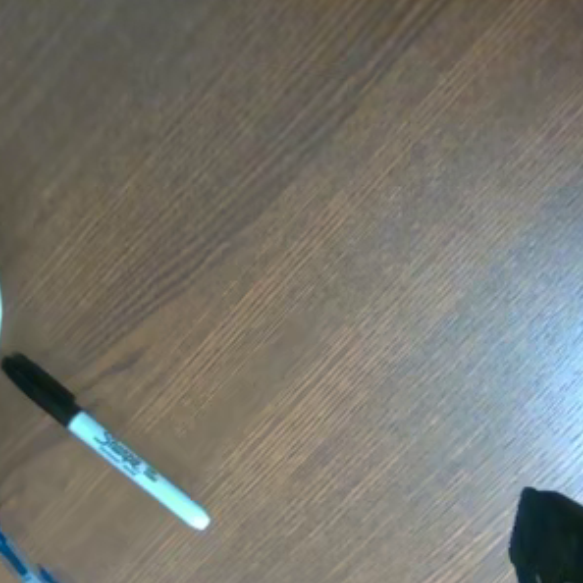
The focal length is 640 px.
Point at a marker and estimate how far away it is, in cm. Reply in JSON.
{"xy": [46, 389], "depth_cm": 33.6}
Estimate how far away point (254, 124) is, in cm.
32.5
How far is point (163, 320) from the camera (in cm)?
33.1
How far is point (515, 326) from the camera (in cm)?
30.5
